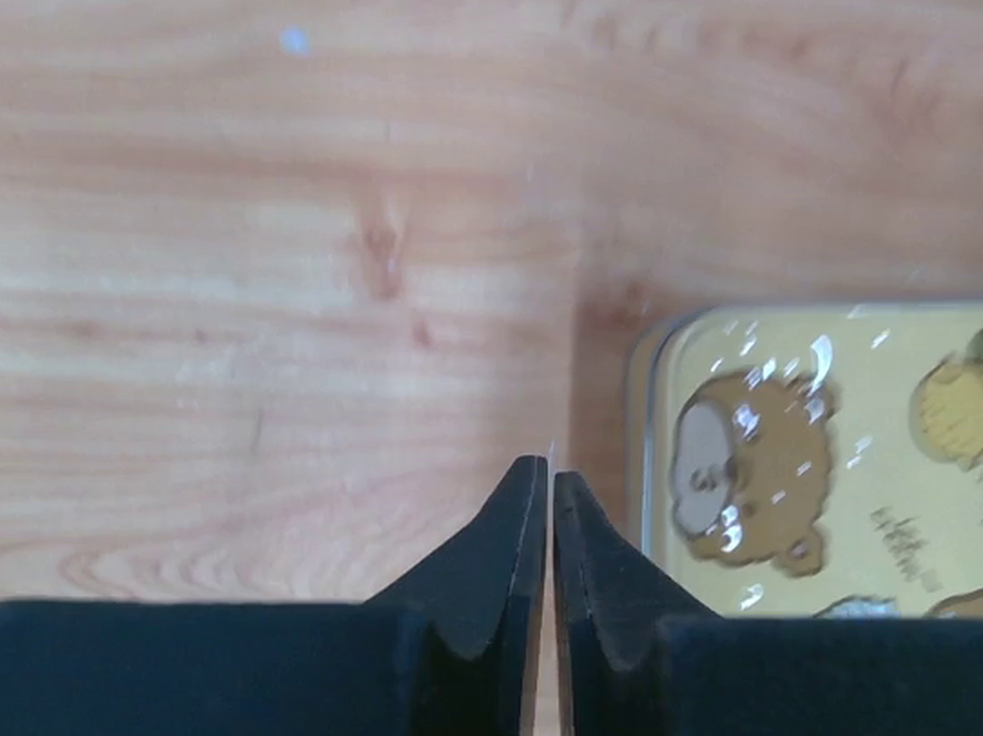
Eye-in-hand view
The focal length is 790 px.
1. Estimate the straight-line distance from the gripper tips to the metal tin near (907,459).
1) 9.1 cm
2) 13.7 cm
2
